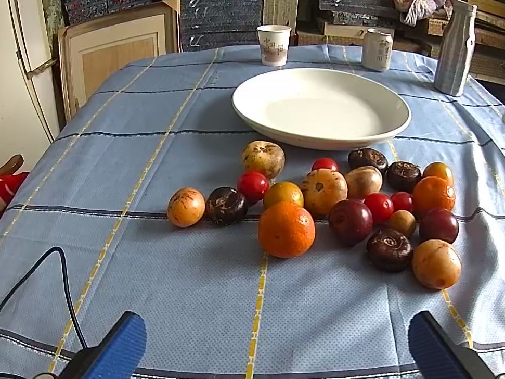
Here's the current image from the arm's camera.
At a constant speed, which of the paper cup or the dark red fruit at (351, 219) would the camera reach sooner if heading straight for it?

The dark red fruit.

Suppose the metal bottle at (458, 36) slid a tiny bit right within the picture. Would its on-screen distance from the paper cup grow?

Yes.

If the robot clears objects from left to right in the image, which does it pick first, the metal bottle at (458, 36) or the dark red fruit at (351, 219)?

The dark red fruit.

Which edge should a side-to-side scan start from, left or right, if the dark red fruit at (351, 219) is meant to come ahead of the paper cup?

Right.

